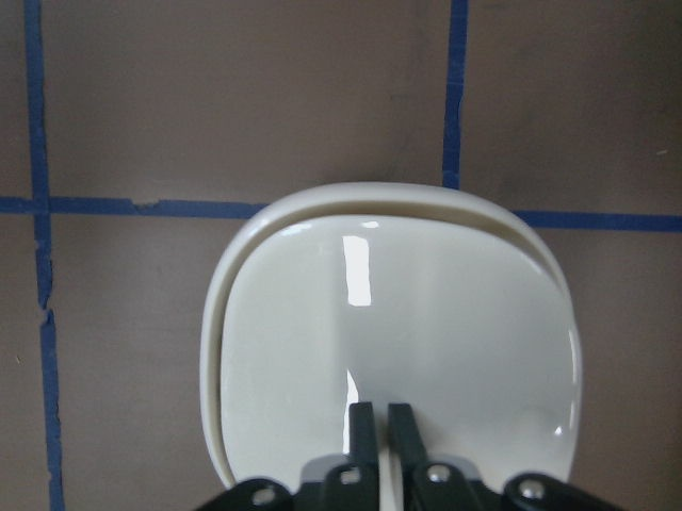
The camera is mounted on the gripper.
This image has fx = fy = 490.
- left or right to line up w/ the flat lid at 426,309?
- Right, that's it.
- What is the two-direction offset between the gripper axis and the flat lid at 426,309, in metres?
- Shift 0.018 metres right and 0.037 metres up.
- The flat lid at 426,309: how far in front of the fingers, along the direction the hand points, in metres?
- About 0.023 metres, forward only.
